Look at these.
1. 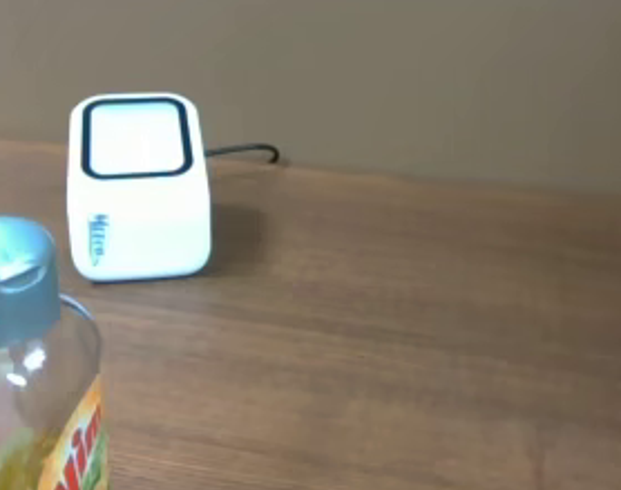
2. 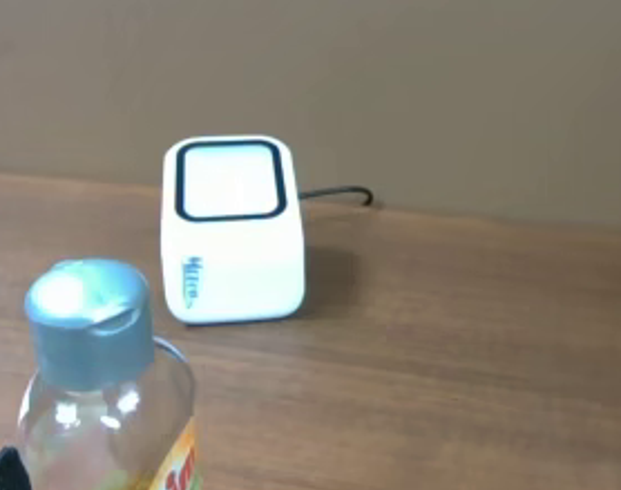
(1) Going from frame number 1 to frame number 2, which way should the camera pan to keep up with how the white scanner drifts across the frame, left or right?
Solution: right
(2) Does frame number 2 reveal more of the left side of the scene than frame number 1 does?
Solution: yes
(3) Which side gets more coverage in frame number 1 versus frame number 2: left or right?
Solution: right
